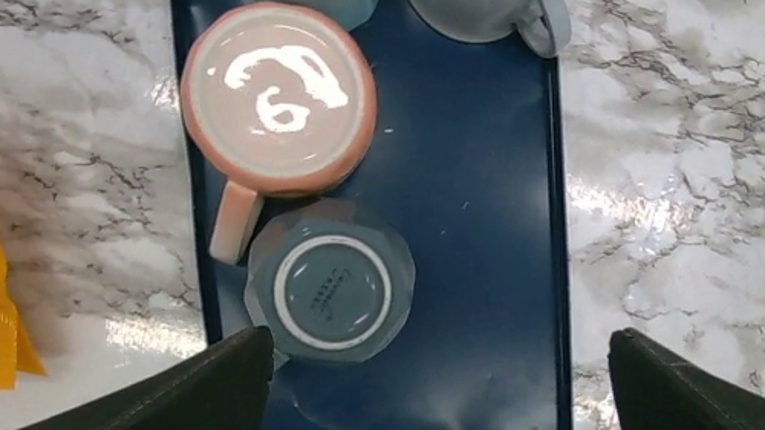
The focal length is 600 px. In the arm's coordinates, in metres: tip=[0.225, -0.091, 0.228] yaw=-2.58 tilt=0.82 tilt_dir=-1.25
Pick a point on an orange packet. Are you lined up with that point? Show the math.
Orange packet: pixel (3, 349)
Where the gripper would land if lowered straight down: (389, 293)
Error right in the image ≈ -0.179 m
Error up in the image ≈ -0.031 m
Image right, in the arm's axes = (cos(yaw), sin(yaw)) = (cos(-2.58), sin(-2.58)) = (-0.846, -0.533)
Image up, in the arm's axes = (-sin(yaw), cos(yaw)) = (0.533, -0.846)
Move = error right × image right + error up × image up = -0.179 × (-0.846, -0.533) + (-0.031) × (0.533, -0.846) = (0.135, 0.122) m
Goal = tip + move = (0.225, -0.091) + (0.135, 0.122) = (0.360, 0.031) m
Length of the move = √(0.135² + 0.122²) = 0.182 m
Lined up (within 0.02 m)? 0.182 ≥ 0.02, so no
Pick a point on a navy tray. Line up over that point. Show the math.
Navy tray: pixel (458, 410)
Where the gripper would land if lowered straight down: (389, 293)
Error right in the image ≈ 0.054 m
Error up in the image ≈ -0.091 m
Image right, in the arm's axes = (cos(yaw), sin(yaw)) = (cos(-2.58), sin(-2.58)) = (-0.846, -0.533)
Image up, in the arm's axes = (-sin(yaw), cos(yaw)) = (0.533, -0.846)
Move = error right × image right + error up × image up = 0.054 × (-0.846, -0.533) + (-0.091) × (0.533, -0.846) = (-0.094, 0.048) m
Goal = tip + move = (0.225, -0.091) + (-0.094, 0.048) = (0.131, -0.043) m
Length of the move = √((-0.094)² + 0.048²) = 0.106 m
Lined up already (within 0.02 m)? 0.106 ≥ 0.02, so no
